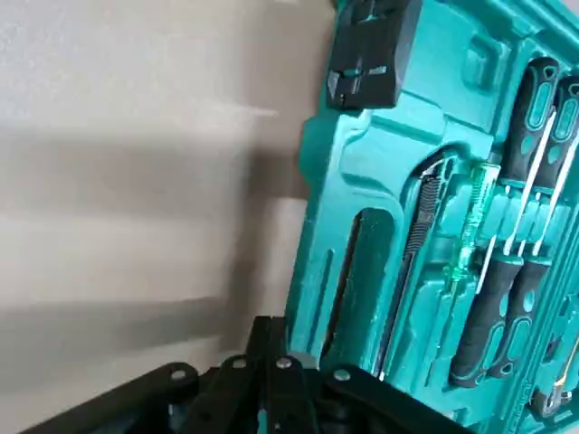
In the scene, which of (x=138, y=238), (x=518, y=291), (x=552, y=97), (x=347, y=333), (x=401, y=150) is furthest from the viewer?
(x=518, y=291)

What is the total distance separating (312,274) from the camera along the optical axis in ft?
0.49

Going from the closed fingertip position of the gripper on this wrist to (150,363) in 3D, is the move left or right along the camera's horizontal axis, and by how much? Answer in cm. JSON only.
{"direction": "left", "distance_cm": 5.8}

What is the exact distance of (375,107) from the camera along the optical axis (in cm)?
13.0

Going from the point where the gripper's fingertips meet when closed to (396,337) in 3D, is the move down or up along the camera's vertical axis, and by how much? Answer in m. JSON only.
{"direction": "down", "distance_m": 0.021}

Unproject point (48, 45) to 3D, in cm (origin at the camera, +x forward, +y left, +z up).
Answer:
(11.7, 8.2, 5.9)

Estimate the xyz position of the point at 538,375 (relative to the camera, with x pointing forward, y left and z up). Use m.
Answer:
(0.333, -0.237, -0.147)

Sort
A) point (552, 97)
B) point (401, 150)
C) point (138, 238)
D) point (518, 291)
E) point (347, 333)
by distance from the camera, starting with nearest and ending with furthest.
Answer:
1. point (138, 238)
2. point (401, 150)
3. point (347, 333)
4. point (552, 97)
5. point (518, 291)

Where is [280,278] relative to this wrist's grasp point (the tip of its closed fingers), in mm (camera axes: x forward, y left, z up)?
(33, -2, 21)

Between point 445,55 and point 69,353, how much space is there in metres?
0.23

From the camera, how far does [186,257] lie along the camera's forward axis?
160mm

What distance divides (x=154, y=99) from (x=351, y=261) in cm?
12.5

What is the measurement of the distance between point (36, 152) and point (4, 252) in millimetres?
38

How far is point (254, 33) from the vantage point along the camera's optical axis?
0.490 ft

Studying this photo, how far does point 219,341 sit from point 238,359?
0.07 meters

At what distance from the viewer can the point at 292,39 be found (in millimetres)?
158

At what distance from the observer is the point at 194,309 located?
6.64 inches

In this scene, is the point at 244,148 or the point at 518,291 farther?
the point at 518,291

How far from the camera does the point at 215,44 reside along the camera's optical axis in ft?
0.47

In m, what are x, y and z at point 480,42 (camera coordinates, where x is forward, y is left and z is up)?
(0.199, -0.109, 0.103)

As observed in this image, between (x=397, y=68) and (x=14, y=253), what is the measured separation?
6.04 inches

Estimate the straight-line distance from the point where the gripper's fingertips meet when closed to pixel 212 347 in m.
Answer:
0.04

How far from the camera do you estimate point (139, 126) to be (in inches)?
5.38

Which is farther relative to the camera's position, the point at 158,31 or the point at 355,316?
the point at 355,316

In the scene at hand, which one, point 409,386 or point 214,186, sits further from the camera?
point 409,386

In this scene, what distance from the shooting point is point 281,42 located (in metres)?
0.16
